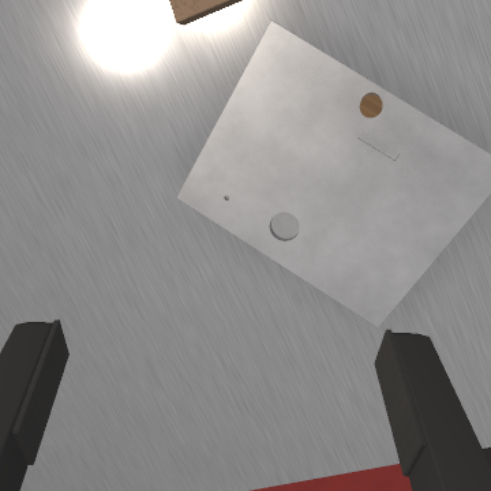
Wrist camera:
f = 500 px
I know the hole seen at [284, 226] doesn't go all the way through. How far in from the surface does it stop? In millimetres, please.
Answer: About 8 mm
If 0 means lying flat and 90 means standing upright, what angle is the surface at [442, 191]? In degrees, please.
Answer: About 0 degrees
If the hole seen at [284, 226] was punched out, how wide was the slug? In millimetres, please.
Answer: About 26 mm
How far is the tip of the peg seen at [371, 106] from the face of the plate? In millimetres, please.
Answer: About 60 mm
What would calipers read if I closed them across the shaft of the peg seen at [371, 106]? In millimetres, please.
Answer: About 15 mm
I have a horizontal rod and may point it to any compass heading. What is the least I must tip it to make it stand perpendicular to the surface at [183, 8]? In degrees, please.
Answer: About 89 degrees
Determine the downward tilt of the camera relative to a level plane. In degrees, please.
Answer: About 67 degrees
